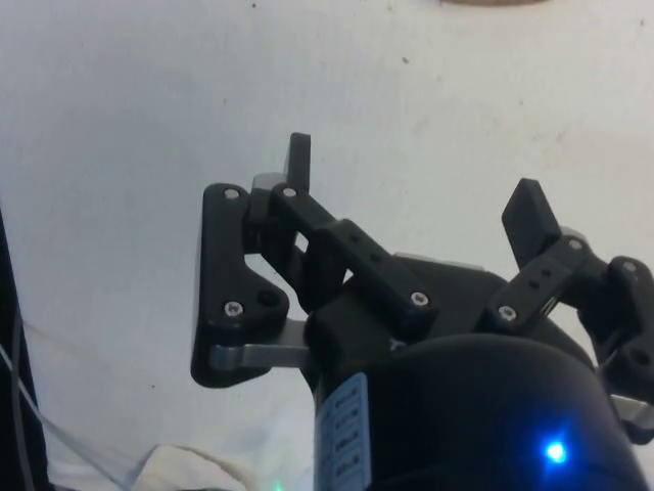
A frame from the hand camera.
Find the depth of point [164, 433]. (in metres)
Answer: Around 0.702 m.
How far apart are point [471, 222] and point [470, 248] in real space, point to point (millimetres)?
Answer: 27 mm
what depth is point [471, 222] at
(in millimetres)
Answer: About 497 mm from the camera.
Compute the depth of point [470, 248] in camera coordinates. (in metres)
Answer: Looks like 0.515 m.
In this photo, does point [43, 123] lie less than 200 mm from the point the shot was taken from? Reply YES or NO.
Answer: NO
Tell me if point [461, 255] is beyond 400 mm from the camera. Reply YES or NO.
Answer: YES
